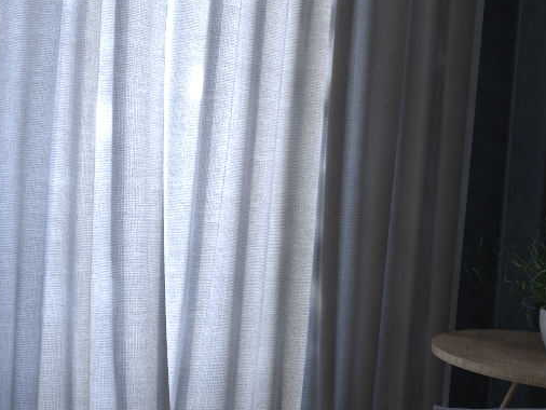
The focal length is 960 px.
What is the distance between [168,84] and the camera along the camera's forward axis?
2.45 m

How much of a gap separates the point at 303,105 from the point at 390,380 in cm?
82

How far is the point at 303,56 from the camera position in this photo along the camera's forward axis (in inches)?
100

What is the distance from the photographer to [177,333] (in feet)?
8.23

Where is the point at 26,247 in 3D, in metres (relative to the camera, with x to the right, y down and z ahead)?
(-0.58, 0.10, 2.29)

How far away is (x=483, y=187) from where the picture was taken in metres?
3.01

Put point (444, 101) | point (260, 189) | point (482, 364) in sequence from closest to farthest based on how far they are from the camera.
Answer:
point (482, 364)
point (260, 189)
point (444, 101)

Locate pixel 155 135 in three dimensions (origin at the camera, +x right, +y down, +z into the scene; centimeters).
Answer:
(-30, -18, 242)

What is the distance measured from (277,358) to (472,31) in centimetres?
108

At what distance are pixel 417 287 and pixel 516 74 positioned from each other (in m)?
0.81

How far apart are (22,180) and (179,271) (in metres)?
0.47

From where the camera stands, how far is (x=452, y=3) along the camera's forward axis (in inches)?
106

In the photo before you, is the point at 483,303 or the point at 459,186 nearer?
the point at 459,186

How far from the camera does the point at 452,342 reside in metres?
2.19

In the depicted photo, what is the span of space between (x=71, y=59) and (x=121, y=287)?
0.57 m

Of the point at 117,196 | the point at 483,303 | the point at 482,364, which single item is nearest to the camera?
the point at 482,364

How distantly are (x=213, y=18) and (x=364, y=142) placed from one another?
0.56 m

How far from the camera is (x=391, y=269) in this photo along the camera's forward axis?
270 centimetres

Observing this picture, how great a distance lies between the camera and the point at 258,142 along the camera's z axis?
8.22 ft

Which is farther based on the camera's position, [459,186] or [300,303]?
[459,186]

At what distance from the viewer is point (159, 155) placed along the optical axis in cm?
243

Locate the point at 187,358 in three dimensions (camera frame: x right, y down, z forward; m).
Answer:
(-0.22, 0.39, 2.47)

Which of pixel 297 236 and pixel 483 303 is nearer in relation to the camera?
pixel 297 236
